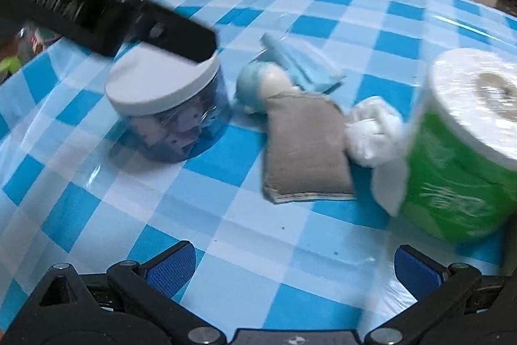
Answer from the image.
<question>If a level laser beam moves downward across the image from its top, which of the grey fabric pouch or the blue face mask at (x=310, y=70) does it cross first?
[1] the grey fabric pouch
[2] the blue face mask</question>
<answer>2</answer>
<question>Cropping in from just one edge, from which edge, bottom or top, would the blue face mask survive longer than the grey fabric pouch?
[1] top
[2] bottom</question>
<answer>2</answer>
